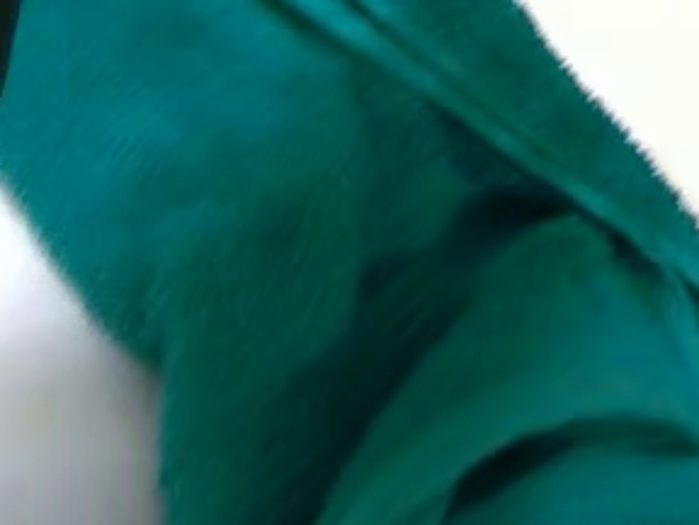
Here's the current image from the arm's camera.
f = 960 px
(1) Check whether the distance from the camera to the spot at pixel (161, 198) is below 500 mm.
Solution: yes
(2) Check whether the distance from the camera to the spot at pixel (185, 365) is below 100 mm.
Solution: no
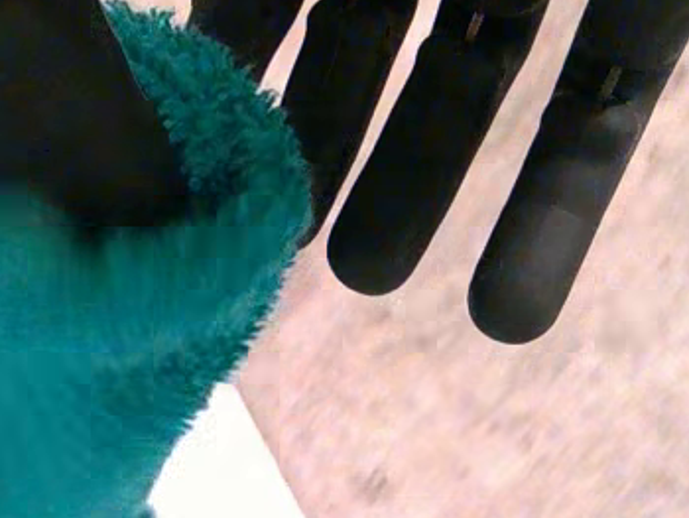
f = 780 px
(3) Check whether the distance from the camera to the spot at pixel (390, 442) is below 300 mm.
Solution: no
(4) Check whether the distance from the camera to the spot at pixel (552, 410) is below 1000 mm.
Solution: yes
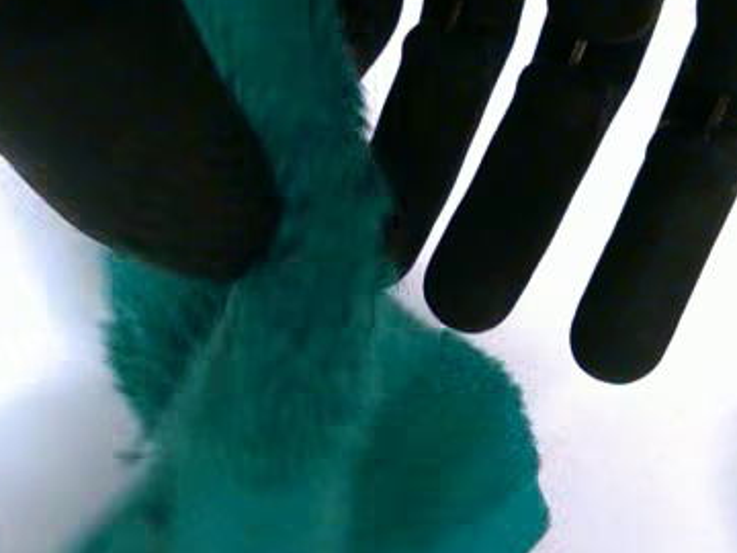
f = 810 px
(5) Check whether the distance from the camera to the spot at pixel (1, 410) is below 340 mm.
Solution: yes
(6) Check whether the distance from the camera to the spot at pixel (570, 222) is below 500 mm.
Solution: yes
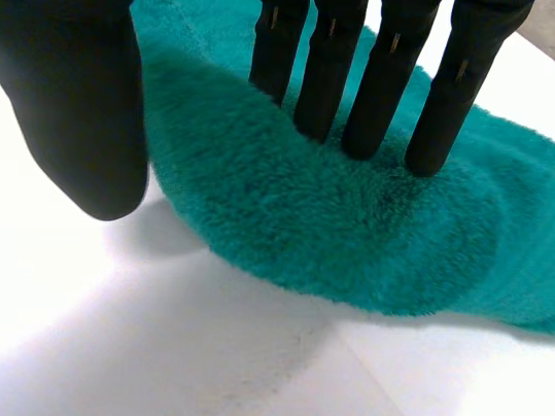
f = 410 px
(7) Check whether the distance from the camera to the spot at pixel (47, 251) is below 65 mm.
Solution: no
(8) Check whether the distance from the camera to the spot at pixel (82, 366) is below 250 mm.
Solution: yes
